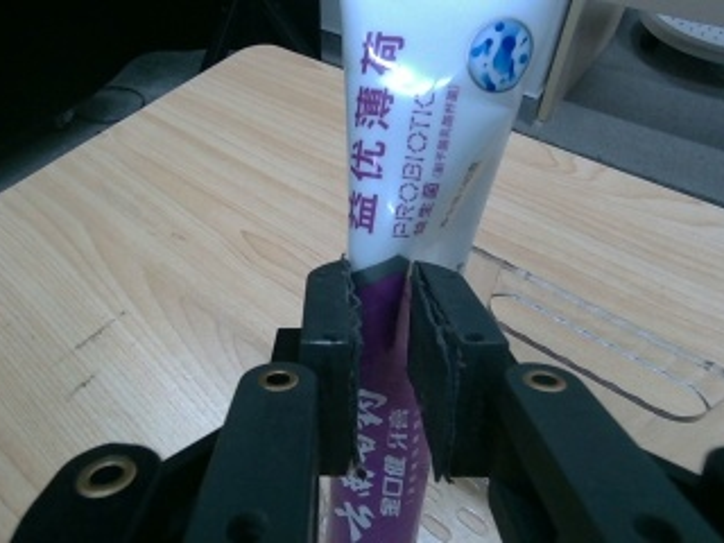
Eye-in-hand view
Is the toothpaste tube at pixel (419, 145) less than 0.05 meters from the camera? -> no
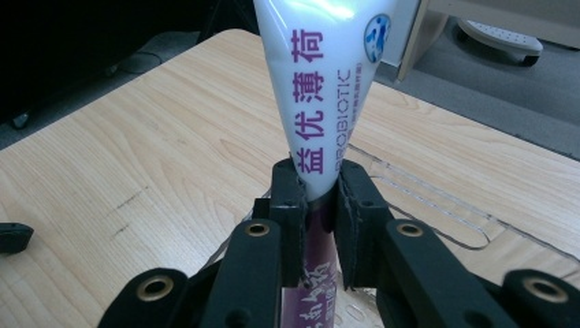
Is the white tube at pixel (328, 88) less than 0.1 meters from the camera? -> yes
